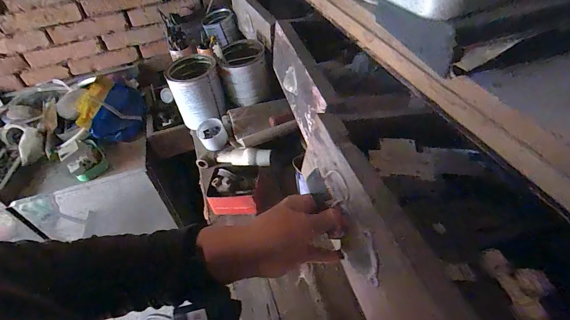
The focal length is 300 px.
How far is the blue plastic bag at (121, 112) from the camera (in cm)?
97.8
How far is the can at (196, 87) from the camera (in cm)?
78.8
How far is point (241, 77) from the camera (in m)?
0.742
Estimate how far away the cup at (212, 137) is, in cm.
74.8
